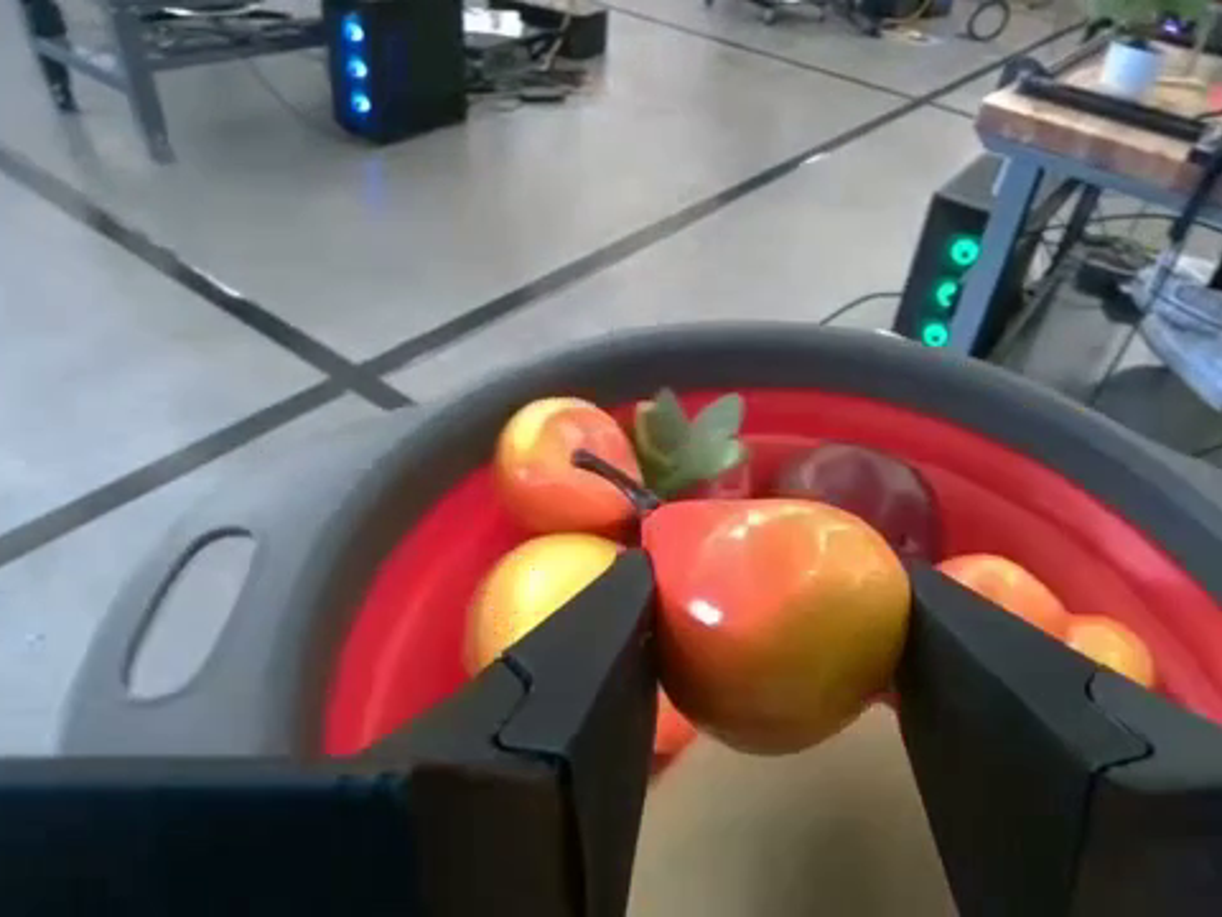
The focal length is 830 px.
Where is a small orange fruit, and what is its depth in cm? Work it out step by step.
Pixel: (989, 564)
Endpoints: (957, 555), (1067, 619)
Size in pixels = sqrt((1067 - 957)^2 + (619 - 555)^2) = 127 px
Actual size ≈ 2.5 cm
Depth = focal length * actual size / size in pixels = 830 * 2.5 / 127 = 16.3 cm
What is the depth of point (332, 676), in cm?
13.8
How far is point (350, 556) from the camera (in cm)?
14.8
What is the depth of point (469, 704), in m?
0.07
